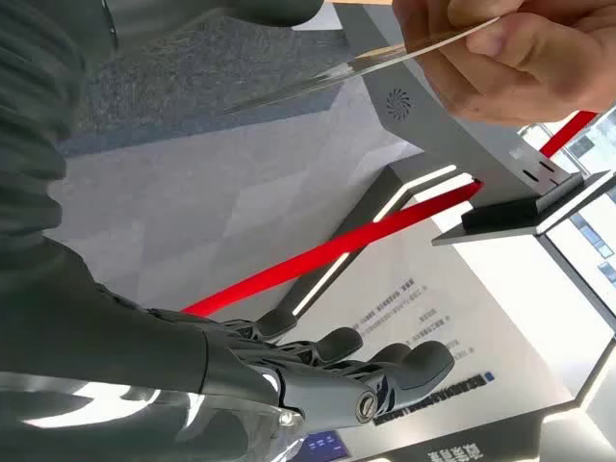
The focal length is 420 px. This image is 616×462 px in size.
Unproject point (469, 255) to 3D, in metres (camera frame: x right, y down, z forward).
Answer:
(1.396, 0.212, 3.482)

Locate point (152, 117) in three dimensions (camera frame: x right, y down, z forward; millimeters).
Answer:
(-573, -420, 1590)

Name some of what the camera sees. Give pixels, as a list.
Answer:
- card (365, 63)

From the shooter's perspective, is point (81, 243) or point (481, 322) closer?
point (81, 243)

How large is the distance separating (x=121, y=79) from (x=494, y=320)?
3.140 metres

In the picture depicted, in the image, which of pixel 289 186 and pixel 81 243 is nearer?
pixel 81 243

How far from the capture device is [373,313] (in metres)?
4.314

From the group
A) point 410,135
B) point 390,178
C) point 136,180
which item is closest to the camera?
point 410,135

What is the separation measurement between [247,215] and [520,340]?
235.3 cm

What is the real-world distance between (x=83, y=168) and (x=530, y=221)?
1.552 metres

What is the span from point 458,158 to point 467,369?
298.5cm

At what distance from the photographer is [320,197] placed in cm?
327.0

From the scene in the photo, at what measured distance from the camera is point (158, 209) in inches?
84.13

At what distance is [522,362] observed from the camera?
3.234 m

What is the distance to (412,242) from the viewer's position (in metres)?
3.720

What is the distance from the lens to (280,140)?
7.316 feet

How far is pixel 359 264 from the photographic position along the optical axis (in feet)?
14.018

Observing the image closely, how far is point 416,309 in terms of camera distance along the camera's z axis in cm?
387.9
